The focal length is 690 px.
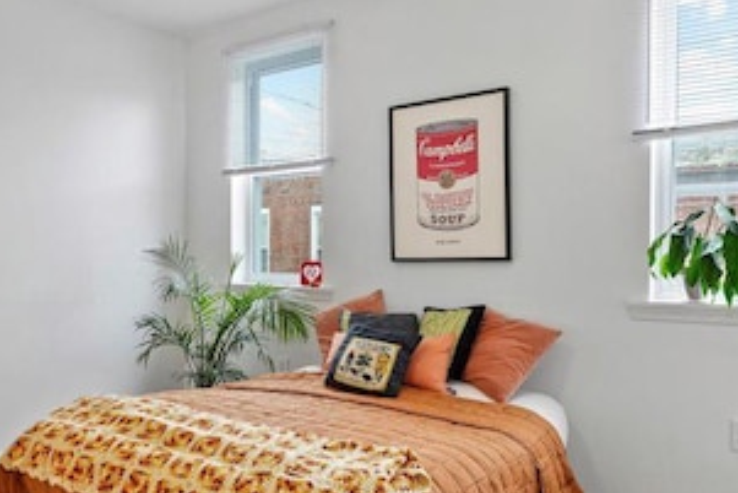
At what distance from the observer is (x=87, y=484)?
6.31ft

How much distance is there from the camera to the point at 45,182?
11.7 feet

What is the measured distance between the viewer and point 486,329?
10.4ft

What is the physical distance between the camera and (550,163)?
322 centimetres

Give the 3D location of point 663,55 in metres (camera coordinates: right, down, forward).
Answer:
(1.17, -0.78, 3.00)

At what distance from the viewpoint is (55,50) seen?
142 inches

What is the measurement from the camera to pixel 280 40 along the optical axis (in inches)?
158

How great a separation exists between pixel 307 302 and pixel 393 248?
640 millimetres

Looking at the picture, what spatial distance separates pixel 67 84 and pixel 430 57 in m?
2.01

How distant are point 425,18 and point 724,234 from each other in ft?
5.59

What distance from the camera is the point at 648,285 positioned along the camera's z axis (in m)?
3.03

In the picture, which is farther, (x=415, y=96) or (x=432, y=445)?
(x=415, y=96)

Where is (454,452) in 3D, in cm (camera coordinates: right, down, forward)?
(24, 63, 216)

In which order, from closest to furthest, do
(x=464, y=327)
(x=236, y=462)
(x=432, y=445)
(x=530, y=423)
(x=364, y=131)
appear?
1. (x=236, y=462)
2. (x=432, y=445)
3. (x=530, y=423)
4. (x=464, y=327)
5. (x=364, y=131)

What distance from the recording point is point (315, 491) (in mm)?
1670

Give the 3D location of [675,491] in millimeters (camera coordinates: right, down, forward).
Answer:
(1191, 978, 2968)

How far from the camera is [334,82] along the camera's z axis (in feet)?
12.5

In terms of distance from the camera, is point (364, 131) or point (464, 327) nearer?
point (464, 327)

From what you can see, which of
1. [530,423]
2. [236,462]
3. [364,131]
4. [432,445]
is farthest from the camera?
[364,131]

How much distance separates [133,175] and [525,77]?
2337 mm

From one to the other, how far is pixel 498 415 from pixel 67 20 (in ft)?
10.1

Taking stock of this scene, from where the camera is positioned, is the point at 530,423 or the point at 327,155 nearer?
the point at 530,423

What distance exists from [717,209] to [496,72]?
3.63 feet
